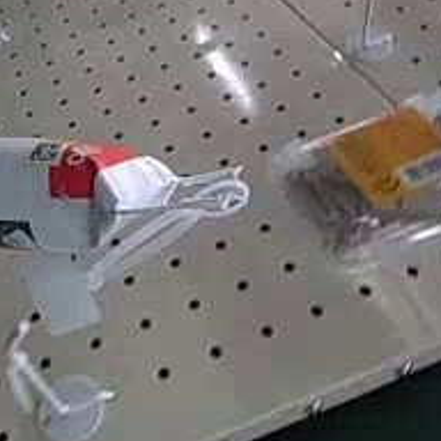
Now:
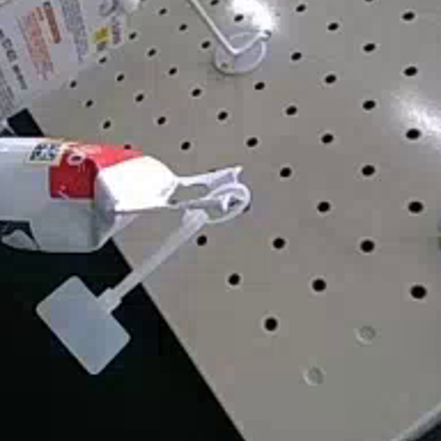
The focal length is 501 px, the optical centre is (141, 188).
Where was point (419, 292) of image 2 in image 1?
[7, 438]
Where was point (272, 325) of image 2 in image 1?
out of view
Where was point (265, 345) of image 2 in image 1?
out of view
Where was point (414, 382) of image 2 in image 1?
out of view
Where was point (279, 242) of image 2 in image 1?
out of view
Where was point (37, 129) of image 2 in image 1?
out of view
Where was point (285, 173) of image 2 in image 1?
out of view
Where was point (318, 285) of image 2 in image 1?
out of view
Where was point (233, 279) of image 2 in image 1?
out of view
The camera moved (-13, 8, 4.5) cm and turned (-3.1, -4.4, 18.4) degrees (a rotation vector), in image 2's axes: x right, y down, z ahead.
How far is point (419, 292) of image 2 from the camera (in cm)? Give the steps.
Same point in image 1: (7, 438)
Lens distortion: small
Without the rotation = (7, 438) rotated by (3.1, 4.4, -18.4) degrees = (128, 425)
Shift in x = 128 - 419 = -291 px
Pixels from centre = 128 - 141 = -13 px
Depth = (focal length * move right - pixels from centre * move ahead) / shift = (501 * (-13) - (-13) * 4.5) / (-291) = (-6513 - (-58.5)) / (-291) = -6454.5 / (-291) = 22.2 cm
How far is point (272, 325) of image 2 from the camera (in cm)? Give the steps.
Same point in image 1: out of view, so can't triangulate
Depth by eye ≈ 23.9 cm
